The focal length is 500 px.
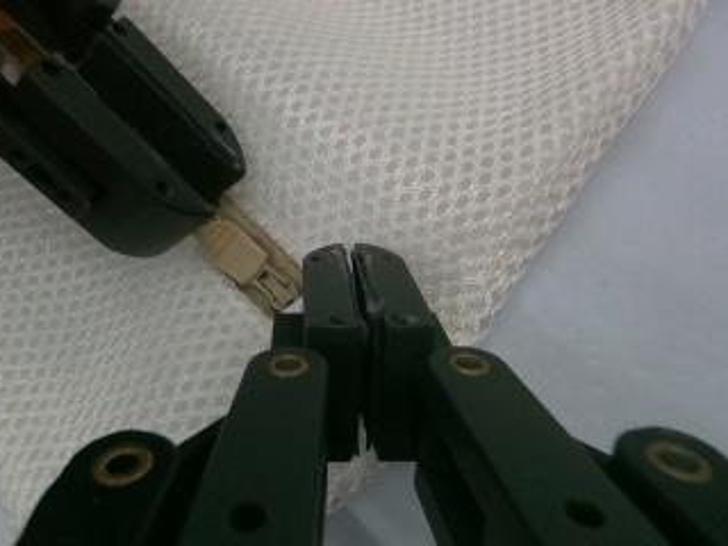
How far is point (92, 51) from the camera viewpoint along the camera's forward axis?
10.1 centimetres

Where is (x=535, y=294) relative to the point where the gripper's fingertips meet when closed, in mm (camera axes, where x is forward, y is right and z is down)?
(2, 40, -2)

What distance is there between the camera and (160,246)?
0.340ft

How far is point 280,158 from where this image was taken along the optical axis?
4.68 inches

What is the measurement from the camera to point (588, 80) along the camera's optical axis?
0.400 feet

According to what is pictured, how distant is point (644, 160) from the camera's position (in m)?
0.125

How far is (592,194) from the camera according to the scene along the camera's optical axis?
12.3 centimetres

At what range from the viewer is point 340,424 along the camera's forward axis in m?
0.073

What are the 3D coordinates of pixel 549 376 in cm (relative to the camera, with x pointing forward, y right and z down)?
(10.8, 3.9, 2.2)

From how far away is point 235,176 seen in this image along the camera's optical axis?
11.3 centimetres

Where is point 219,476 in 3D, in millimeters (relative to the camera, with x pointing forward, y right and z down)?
(48, -15, 20)

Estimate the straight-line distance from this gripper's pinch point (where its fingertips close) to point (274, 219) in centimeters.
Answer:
2.9

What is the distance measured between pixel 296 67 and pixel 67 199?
6.5 centimetres

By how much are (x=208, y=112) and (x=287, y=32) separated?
0.124 feet

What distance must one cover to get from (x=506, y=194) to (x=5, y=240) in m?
0.127

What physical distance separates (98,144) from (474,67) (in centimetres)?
9.5

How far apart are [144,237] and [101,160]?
0.061 feet

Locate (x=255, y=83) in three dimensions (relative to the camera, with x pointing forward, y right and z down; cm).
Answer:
(12.3, -2.7, -4.8)

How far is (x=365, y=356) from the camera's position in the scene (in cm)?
7.6

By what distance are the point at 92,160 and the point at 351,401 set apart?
6.4 cm

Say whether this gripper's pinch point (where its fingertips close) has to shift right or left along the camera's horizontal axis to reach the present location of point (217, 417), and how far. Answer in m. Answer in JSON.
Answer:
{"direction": "left", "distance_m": 0.026}

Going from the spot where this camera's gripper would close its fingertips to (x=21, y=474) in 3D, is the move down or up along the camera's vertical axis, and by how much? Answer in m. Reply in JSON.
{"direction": "down", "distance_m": 0.034}
